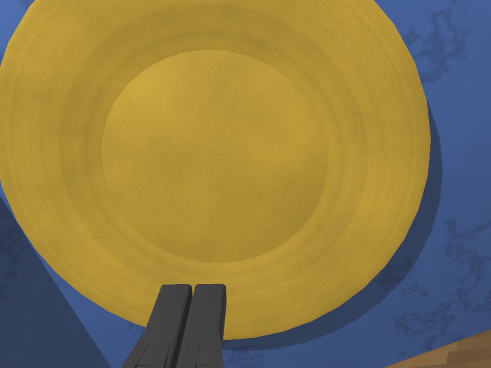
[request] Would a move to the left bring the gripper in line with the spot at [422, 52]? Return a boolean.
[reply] False
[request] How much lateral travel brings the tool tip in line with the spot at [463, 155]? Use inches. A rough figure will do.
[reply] Right 6in
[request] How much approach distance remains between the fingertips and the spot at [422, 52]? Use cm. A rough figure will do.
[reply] 12cm
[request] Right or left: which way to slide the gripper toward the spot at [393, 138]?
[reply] Right
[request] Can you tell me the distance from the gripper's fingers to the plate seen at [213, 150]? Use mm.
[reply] 118mm
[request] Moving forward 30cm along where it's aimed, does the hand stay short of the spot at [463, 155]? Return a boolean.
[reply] False
